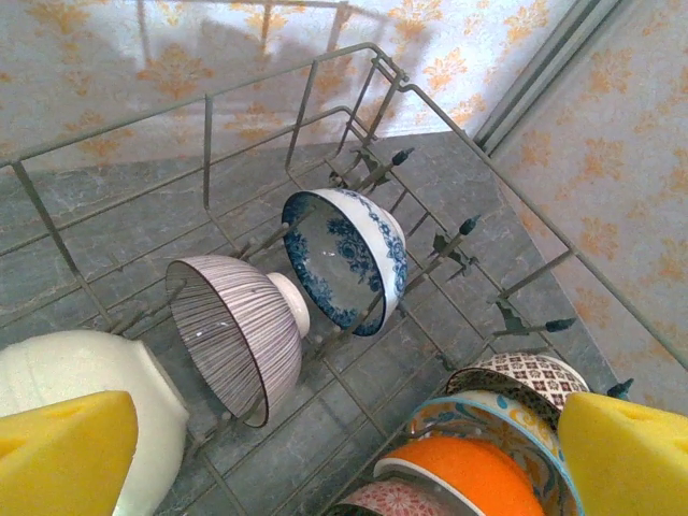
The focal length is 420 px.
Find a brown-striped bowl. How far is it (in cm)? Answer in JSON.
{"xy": [256, 323], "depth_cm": 21.2}
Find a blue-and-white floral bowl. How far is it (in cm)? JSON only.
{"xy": [347, 249], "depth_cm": 34.6}
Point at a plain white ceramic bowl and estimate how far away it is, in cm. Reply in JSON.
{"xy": [54, 368], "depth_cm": 16.0}
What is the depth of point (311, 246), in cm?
35.1
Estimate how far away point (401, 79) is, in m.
0.326
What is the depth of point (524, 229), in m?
0.525
